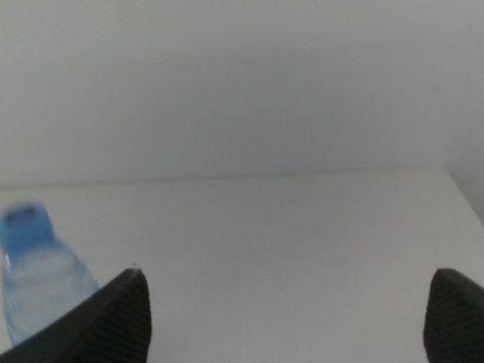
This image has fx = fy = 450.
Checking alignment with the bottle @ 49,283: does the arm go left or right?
Left

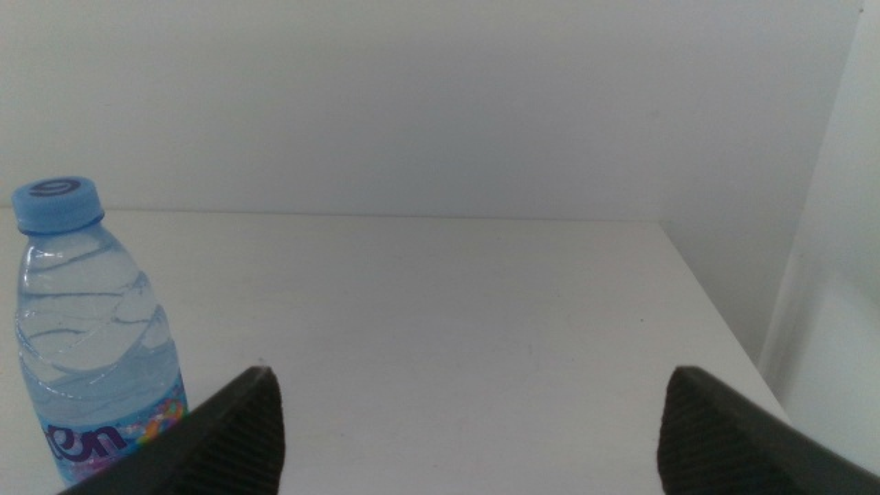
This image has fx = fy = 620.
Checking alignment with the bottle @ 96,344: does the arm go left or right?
Left

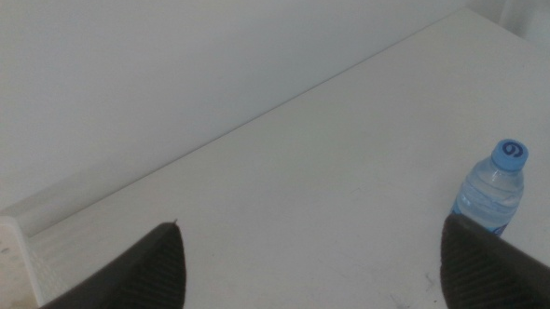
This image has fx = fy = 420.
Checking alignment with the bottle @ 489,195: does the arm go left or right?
Right

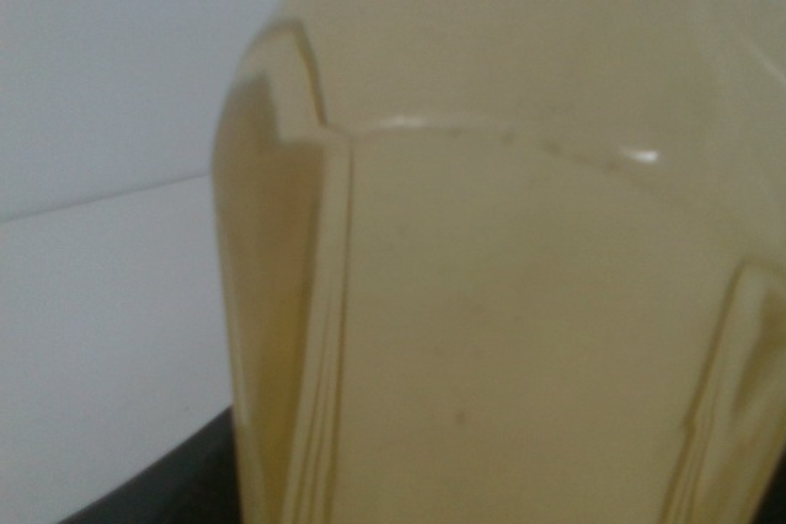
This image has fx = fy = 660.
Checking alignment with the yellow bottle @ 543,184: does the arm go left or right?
Right

